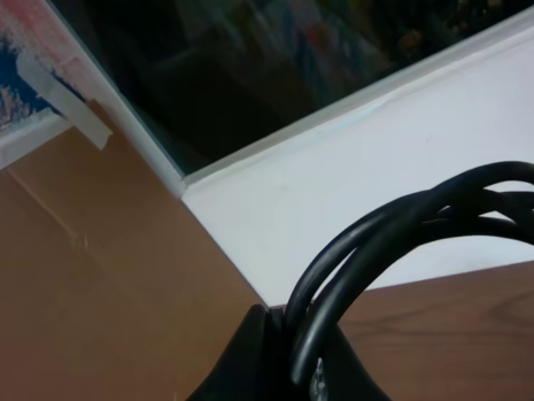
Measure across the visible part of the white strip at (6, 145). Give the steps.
Physical size ≈ 4.5 cm
Edges: (1, 134), (15, 160)
Size in pixels = √((15 - 1)² + (160 - 134)²) = 30 px
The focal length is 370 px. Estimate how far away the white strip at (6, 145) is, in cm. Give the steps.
Distance = focal length · physical size / size in pixels = 370 · 4.5 / 30 = 55.5 cm
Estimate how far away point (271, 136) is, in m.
0.707
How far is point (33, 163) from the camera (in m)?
0.594
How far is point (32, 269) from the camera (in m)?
0.550
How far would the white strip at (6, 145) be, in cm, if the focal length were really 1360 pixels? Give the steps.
Distance = focal length · physical size / size in pixels = 1360 · 4.5 / 30 = 204.0 cm
